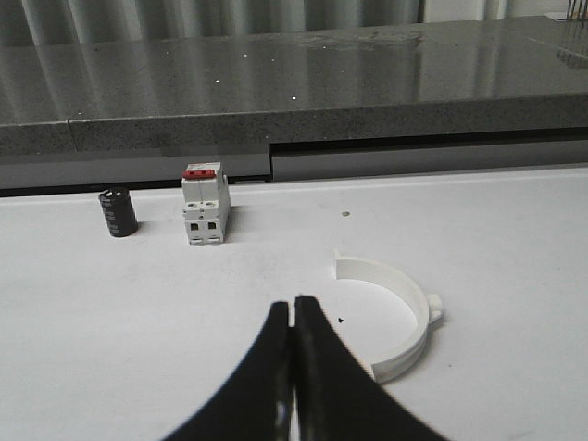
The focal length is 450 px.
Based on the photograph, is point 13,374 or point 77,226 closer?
point 13,374

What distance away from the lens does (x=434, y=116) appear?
54.2 cm

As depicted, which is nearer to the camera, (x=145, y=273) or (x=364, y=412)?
(x=364, y=412)

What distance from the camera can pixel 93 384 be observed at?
32.4cm

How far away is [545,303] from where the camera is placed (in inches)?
14.62

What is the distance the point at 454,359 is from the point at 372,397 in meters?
0.282

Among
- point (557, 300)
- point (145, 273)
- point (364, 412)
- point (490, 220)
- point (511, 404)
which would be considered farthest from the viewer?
point (490, 220)

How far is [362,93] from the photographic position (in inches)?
22.80

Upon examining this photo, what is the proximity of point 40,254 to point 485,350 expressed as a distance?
0.425 metres

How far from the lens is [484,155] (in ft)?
1.928

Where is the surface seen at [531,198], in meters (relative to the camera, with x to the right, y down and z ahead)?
(0.267, -0.025, 0.518)

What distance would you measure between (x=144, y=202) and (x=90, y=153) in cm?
9.0

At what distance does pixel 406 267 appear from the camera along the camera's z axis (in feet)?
1.382

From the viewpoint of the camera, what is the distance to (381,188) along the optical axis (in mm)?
559

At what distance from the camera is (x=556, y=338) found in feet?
1.110

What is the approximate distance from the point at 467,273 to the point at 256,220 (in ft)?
0.735

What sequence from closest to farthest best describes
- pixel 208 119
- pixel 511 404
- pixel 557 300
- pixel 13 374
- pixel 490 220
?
pixel 511 404
pixel 13 374
pixel 557 300
pixel 490 220
pixel 208 119

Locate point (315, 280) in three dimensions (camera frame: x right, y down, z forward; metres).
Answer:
(0.019, 0.054, 0.412)

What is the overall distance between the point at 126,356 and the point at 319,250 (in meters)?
0.198

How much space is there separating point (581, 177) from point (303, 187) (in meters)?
0.336

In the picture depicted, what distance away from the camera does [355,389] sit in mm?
75

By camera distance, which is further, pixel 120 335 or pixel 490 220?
pixel 490 220

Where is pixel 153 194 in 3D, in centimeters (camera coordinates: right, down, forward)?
(-17.8, -3.3, 57.5)
